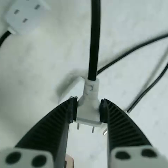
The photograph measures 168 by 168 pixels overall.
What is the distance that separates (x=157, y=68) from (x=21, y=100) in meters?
0.21

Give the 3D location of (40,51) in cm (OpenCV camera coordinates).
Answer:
(-5.8, -4.4, 21.7)

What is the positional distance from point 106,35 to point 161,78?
0.10 meters

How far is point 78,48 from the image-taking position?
0.21 m

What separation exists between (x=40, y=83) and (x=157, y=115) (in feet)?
0.63

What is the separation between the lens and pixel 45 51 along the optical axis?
218 mm

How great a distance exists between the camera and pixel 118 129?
3.80 inches

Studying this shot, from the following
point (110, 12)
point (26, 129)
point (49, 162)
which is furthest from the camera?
point (26, 129)

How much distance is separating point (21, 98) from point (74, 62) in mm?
97

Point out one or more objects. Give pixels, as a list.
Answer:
- plug (90, 91)

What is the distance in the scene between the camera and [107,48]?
0.704 ft

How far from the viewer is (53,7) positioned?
198 mm

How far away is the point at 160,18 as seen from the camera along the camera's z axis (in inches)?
7.87

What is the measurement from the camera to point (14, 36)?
211 millimetres

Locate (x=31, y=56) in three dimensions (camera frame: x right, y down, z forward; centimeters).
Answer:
(-7.1, -3.8, 22.0)

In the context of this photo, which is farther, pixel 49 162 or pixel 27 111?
pixel 27 111

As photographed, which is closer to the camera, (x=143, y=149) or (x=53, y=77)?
(x=143, y=149)

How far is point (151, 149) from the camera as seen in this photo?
7.6cm
